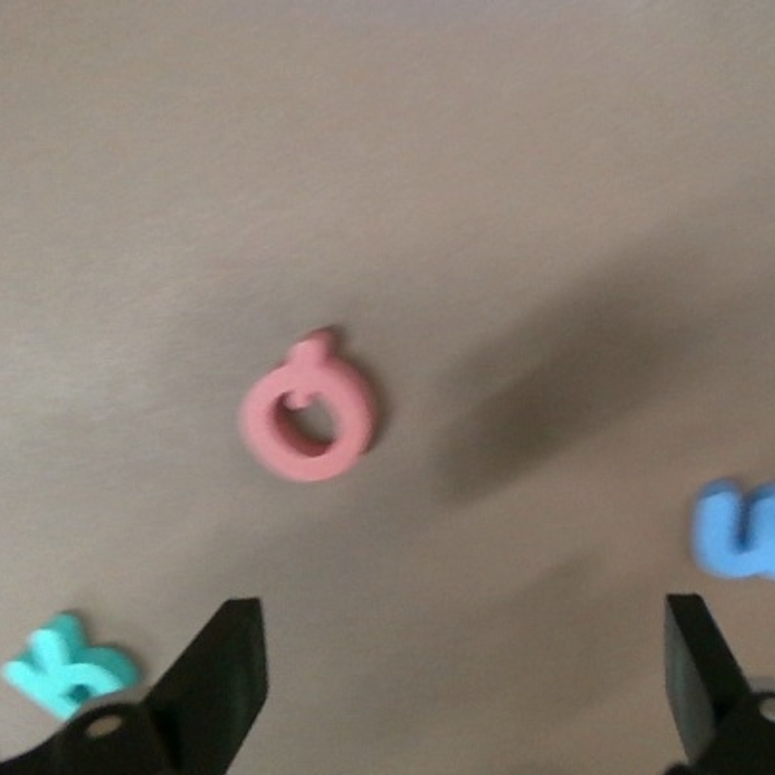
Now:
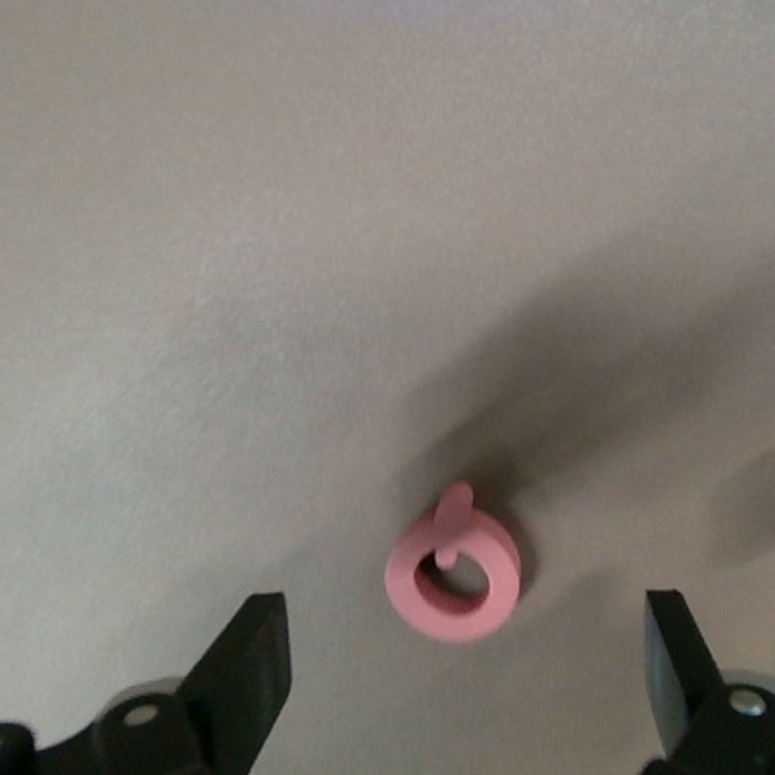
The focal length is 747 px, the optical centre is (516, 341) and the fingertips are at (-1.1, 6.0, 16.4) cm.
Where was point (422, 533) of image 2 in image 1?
[281, 374]
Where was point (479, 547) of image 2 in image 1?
[335, 393]
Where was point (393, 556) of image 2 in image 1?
[251, 396]
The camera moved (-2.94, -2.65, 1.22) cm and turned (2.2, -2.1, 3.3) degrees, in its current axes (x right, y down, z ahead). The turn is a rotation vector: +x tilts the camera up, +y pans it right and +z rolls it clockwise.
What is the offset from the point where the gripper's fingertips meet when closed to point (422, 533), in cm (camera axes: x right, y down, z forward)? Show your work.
Same point in image 1: (281, 374)
Lens distortion: small
Corrected for the turn = (281, 374) rotated by (-2.2, 2.1, -3.3) degrees = (313, 415)
Shift in y = 415 - 533 = -118 px
Pixels from centre = 415 - 341 = 74 px
Depth = (focal length * move down - pixels from centre * move ahead) / shift = (747 * (-2.65) - 74 * 1.22) / (-118) = (-1979.55 - 90.28) / (-118) = -2069.83 / (-118) = 17.5 cm
Right of the camera = (x - centre x) * depth / focal length = (422 - 516) * 17.5 / 747 = -2.2 cm
Down from the camera = (y - centre y) * depth / focal length = (533 - 341) * 17.5 / 747 = 4.5 cm
From the fingertips = (right, down, depth) - fingertips = (-2.2, 4.5, 17.5) - (-1.1, 6.0, 16.4) = (-1.1, -1.5, 1.1) cm
Would closing now pinch that exact spot? maybe
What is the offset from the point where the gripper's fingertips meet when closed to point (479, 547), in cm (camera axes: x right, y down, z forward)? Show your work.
Same point in image 1: (335, 393)
Lens distortion: small
Corrected for the turn = (335, 393) rotated by (-2.2, 2.1, -3.3) degrees = (367, 431)
Shift in y = 431 - 547 = -116 px
Pixels from centre = 431 - 341 = 90 px
Depth = (focal length * move down - pixels from centre * move ahead) / shift = (747 * (-2.65) - 90 * 1.22) / (-116) = (-1979.55 - 109.8) / (-116) = -2089.35 / (-116) = 18.0 cm
Right of the camera = (x - centre x) * depth / focal length = (479 - 516) * 18.0 / 747 = -0.9 cm
Down from the camera = (y - centre y) * depth / focal length = (547 - 341) * 18.0 / 747 = 5.0 cm
From the fingertips = (right, down, depth) - fingertips = (-0.9, 5.0, 18.0) - (-1.1, 6.0, 16.4) = (0.2, -1.0, 1.6) cm
Would closing now pinch that exact spot? no
